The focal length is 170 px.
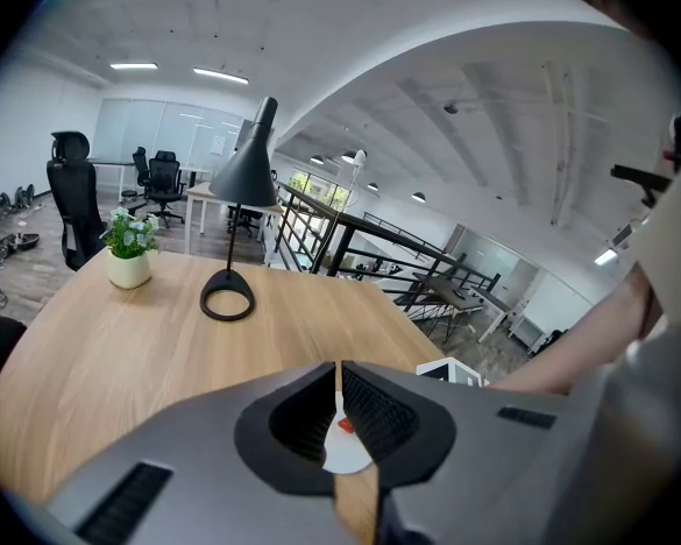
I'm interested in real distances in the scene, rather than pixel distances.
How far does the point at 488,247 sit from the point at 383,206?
3821 mm

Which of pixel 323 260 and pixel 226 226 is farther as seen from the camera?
pixel 226 226

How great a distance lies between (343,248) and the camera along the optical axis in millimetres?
1305

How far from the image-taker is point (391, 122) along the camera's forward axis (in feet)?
10.174

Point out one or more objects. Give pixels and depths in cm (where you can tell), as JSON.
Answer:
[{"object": "plate", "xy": [346, 453]}, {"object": "strawberry", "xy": [341, 425], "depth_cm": 25.3}]

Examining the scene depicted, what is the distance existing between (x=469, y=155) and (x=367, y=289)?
13.948ft

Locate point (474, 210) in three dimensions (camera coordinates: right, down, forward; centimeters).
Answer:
(401.3, -186.8, 439.4)

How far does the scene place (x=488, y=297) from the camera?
2722 millimetres

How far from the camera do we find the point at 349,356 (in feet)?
1.407

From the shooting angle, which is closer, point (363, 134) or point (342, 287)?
point (342, 287)

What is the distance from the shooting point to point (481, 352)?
7.790 feet

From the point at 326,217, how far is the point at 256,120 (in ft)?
3.031

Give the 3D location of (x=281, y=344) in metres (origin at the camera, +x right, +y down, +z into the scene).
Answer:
(-0.138, 0.167, 0.380)

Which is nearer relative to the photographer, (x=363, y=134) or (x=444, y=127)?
(x=444, y=127)

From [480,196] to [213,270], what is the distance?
6225mm

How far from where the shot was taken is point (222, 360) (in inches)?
11.05

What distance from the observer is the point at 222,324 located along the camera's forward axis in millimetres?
353

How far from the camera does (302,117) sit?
7.485ft
